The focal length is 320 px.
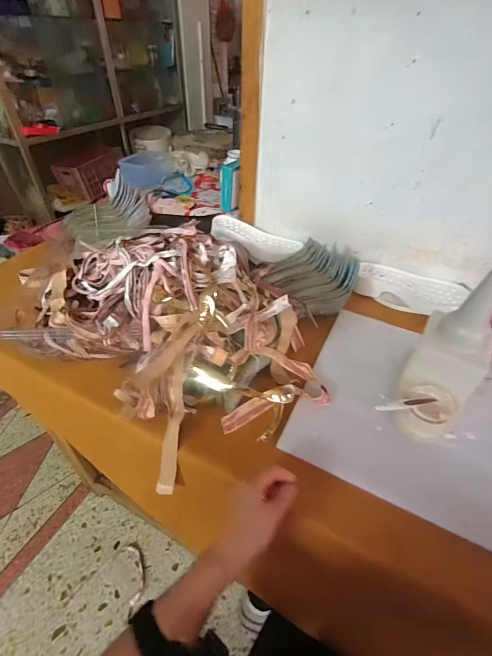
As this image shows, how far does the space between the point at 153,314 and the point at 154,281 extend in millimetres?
58

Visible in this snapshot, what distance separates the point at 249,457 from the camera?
0.498 metres

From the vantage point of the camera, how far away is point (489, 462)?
49.7 centimetres

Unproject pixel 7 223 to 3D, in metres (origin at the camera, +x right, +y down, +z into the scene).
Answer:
(-1.442, -0.629, 1.939)

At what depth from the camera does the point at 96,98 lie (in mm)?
2017

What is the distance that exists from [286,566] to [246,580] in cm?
7.4

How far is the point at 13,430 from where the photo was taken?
121.8cm

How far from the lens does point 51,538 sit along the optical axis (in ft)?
3.202

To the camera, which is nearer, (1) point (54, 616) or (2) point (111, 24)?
(1) point (54, 616)

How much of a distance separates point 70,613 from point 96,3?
2.792 metres

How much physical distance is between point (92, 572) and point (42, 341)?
773 mm

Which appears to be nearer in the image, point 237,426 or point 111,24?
point 237,426

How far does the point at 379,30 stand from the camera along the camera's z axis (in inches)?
21.71

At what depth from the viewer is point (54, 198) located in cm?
199.0

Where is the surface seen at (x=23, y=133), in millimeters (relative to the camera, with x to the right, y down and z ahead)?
(-1188, -1034, 1712)

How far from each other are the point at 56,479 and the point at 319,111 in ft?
4.356

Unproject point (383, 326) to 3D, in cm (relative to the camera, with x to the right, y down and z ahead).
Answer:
(27.1, -0.2, 63.2)

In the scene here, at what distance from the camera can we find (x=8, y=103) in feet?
5.296

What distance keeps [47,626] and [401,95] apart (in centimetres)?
146.9

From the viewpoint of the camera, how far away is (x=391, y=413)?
51.5 centimetres

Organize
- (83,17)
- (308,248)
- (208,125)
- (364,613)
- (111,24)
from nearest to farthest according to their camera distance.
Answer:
(364,613)
(308,248)
(208,125)
(83,17)
(111,24)

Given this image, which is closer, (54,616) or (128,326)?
(128,326)

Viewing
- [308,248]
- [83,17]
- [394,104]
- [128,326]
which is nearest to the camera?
[128,326]
